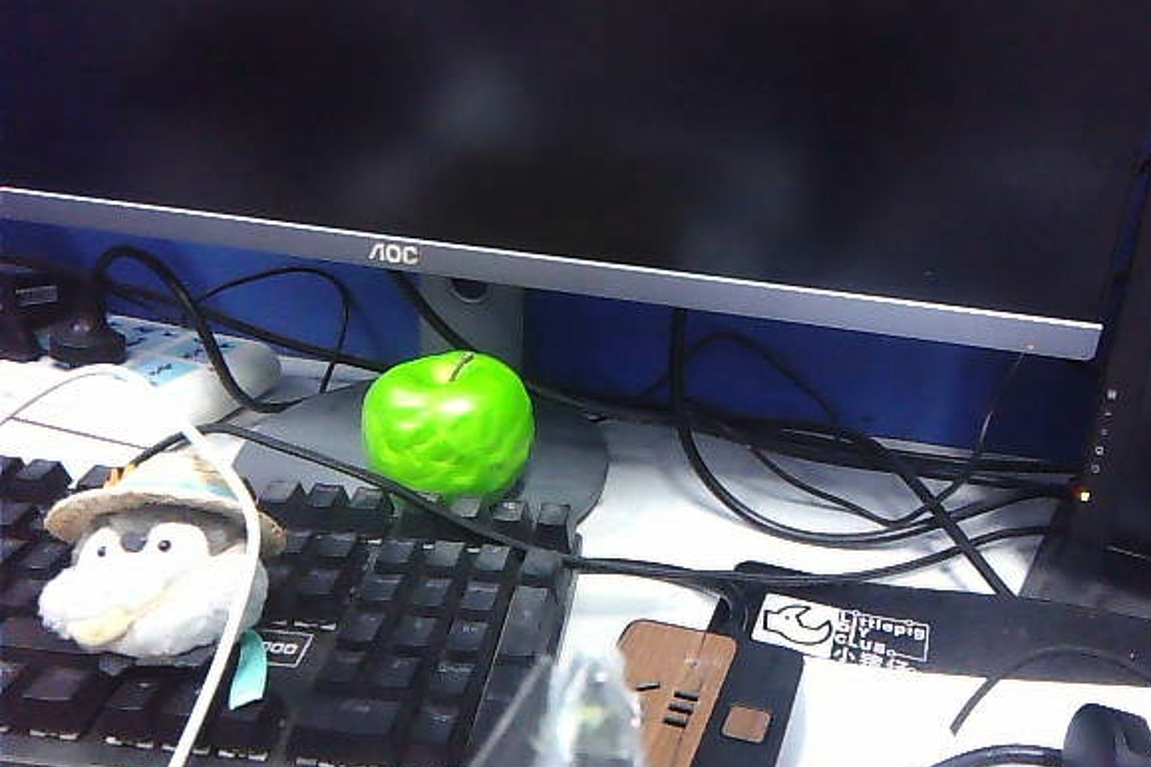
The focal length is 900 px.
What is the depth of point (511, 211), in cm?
40.9
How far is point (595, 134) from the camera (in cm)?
39.1
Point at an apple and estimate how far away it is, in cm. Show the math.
Position in the image: (448, 424)
Edge pixels: (362, 427), (535, 427)
Span in the image = 535 − 362 = 173 px
Physical span ≈ 8.0 cm
Distance from the camera = focal length × physical span / span in the image = 900 × 8.0 / 173 = 41.6 cm
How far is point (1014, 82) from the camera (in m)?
0.354
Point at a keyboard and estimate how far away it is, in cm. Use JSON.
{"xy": [398, 616], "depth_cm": 33.7}
